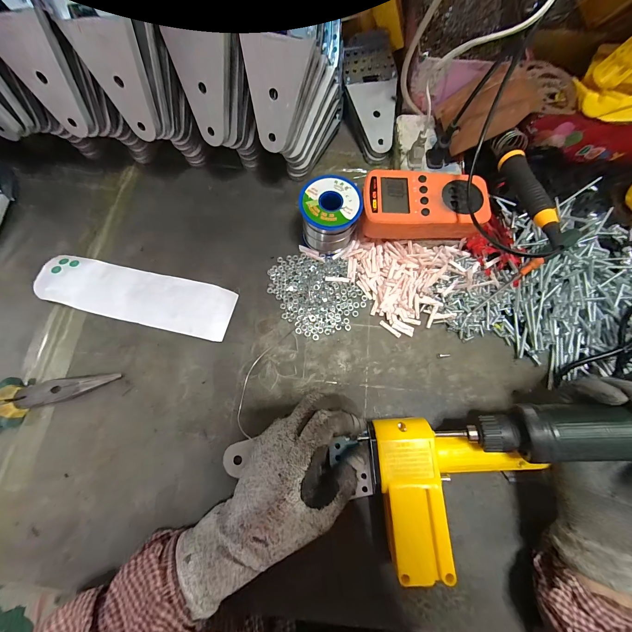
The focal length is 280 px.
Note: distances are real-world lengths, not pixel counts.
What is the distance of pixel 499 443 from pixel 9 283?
523 millimetres

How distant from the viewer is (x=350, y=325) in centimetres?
32.0

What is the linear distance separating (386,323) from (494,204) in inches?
8.09

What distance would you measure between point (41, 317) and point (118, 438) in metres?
0.164

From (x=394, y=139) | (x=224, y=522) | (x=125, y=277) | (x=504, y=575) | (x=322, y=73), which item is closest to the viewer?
(x=224, y=522)

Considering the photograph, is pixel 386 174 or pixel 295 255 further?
pixel 295 255

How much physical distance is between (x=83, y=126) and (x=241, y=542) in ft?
1.371

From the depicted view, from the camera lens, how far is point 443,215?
288 millimetres

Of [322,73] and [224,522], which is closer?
[224,522]

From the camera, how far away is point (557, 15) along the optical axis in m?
0.379

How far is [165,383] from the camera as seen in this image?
0.298m

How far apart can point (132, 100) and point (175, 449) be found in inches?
13.40

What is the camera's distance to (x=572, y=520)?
21.2 cm

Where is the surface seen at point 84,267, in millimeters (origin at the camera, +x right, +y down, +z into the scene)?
(-268, -56, 331)

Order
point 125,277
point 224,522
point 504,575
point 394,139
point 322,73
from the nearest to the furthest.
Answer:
point 224,522, point 504,575, point 322,73, point 125,277, point 394,139

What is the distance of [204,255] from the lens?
0.341 metres

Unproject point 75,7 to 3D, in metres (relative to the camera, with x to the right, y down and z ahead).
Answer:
(-0.195, -0.250, 0.230)

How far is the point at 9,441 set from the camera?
28.0 cm

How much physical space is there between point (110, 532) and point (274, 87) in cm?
43.5

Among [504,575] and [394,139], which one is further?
[394,139]

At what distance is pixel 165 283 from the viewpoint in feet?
1.065

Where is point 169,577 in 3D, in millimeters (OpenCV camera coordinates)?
(-104, 184, 201)

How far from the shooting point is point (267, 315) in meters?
0.321
